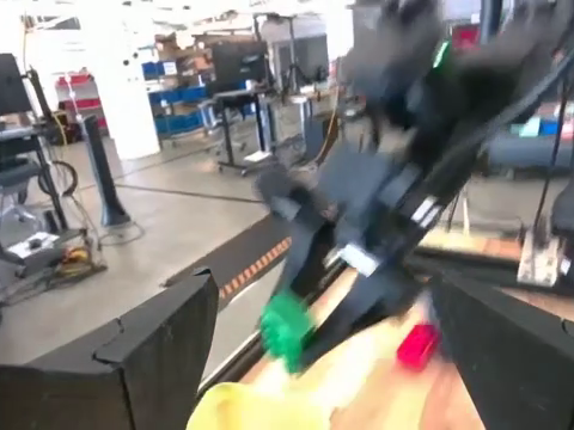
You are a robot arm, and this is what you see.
the yellow bin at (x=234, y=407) horizontal offset from tool tip ... 7.1 cm left
tool tip to the green block at (x=287, y=326) ... 15.1 cm
the yellow bin along-axis offset from fingertips ... 21.2 cm
